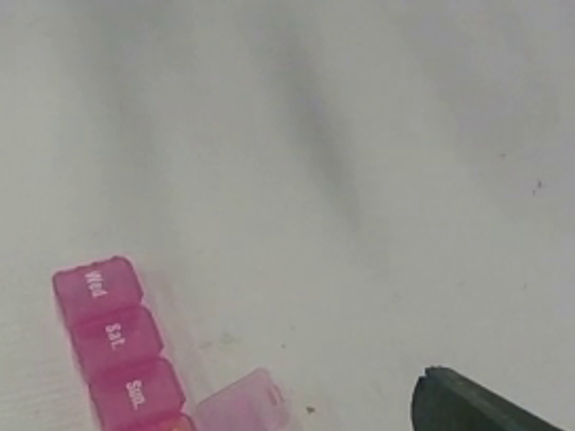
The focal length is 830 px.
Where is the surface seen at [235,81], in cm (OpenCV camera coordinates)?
(-3.2, -8.1, 50.8)

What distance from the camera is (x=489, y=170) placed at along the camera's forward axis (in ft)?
1.657

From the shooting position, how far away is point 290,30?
1.779ft

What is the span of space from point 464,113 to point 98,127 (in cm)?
22.4

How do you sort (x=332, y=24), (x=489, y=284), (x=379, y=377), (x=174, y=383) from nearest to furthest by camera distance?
(x=174, y=383) → (x=379, y=377) → (x=489, y=284) → (x=332, y=24)

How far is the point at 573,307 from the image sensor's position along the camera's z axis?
45.9 cm

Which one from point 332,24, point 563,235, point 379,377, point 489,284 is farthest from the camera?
point 332,24

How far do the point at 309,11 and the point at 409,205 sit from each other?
0.523ft

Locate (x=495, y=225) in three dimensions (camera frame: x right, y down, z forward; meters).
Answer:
(0.116, 0.006, 0.482)

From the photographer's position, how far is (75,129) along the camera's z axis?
18.24 inches

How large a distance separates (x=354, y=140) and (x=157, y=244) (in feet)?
0.457

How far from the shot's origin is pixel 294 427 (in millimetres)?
387

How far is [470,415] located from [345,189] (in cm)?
35.4

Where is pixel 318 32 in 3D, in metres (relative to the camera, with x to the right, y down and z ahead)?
(0.018, -0.116, 0.546)

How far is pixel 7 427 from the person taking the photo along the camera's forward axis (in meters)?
0.358

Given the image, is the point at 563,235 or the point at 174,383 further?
the point at 563,235

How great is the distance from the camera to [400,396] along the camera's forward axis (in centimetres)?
40.8

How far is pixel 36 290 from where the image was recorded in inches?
15.79

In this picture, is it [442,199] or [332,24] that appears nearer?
[442,199]

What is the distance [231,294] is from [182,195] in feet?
0.218

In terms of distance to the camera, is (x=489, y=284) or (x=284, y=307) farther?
(x=489, y=284)

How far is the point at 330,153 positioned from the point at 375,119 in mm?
41

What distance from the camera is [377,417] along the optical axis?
0.399 meters
